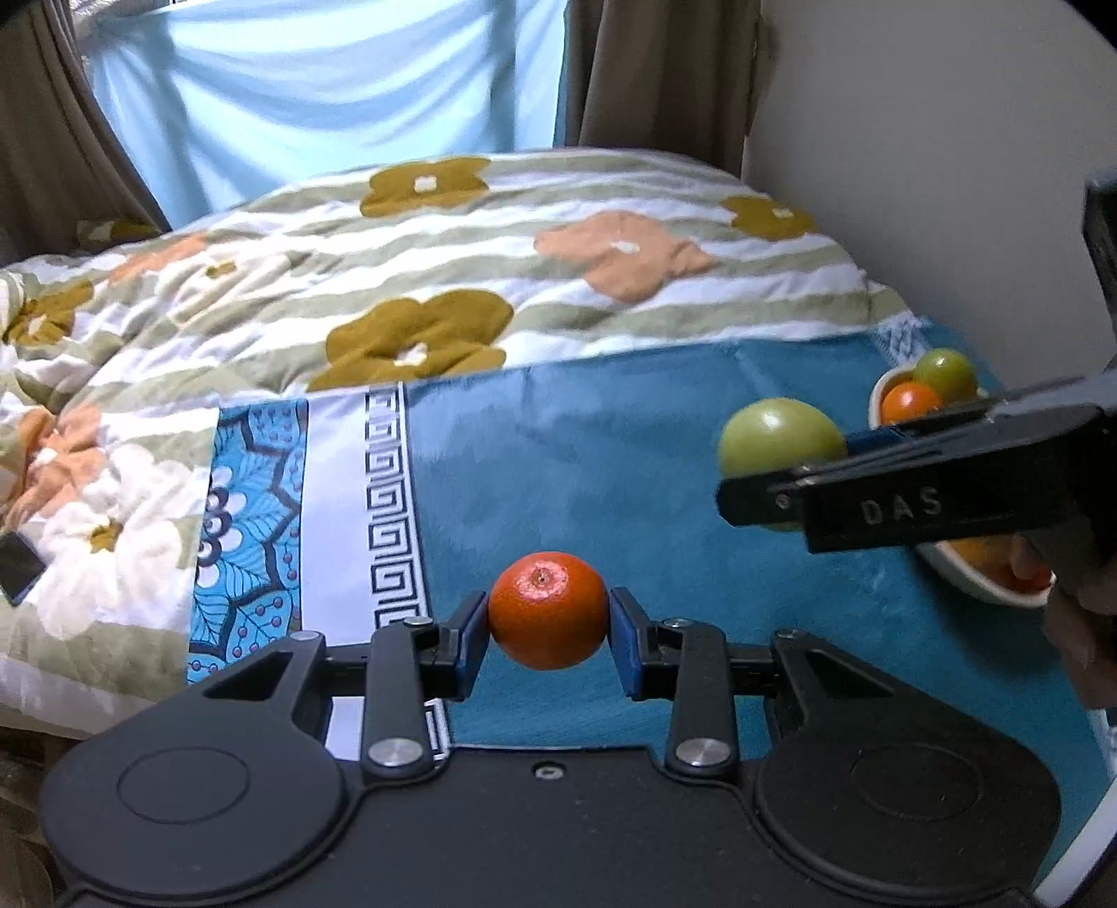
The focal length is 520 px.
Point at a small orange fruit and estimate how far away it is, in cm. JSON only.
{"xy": [549, 606], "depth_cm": 13.3}
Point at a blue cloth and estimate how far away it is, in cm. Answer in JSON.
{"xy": [230, 102], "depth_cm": 89.3}
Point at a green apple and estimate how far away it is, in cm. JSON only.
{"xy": [944, 370], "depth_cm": 27.3}
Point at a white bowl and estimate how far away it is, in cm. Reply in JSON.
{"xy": [940, 556], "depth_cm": 22.3}
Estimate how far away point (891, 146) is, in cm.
74.7
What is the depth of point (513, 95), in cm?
116.8
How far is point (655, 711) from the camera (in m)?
0.208
